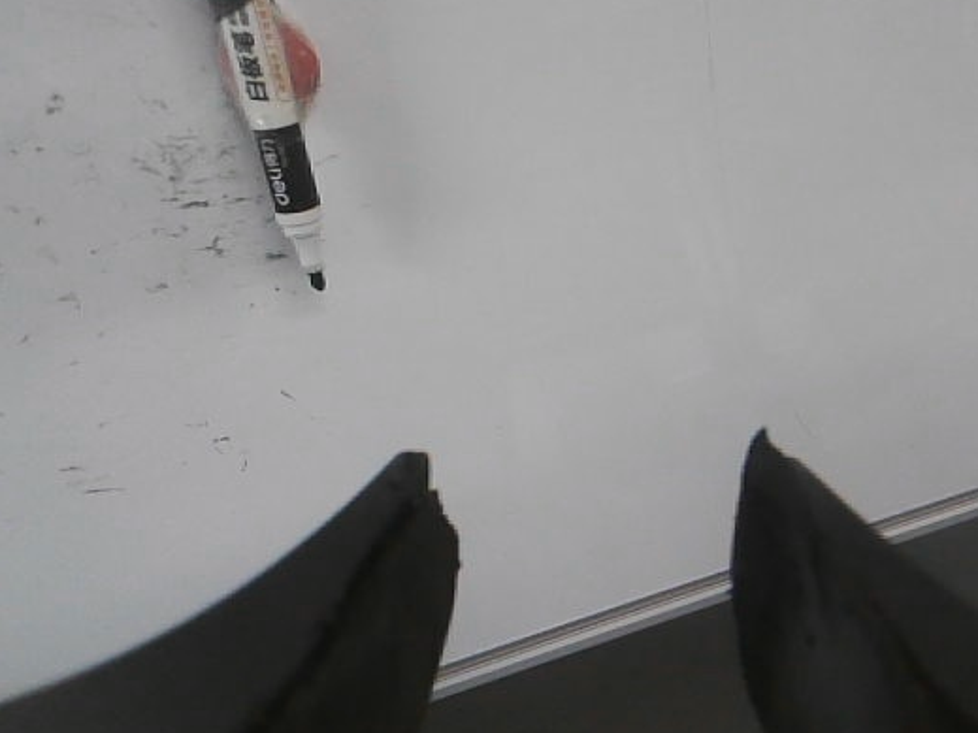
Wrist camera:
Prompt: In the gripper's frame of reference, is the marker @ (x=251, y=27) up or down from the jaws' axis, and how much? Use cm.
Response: Around 5.3 cm up, I think.

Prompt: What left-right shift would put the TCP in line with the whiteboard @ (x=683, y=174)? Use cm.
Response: Best guess: 3.6 cm right.

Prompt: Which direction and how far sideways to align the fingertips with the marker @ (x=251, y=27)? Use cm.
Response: 10.0 cm left, approximately.

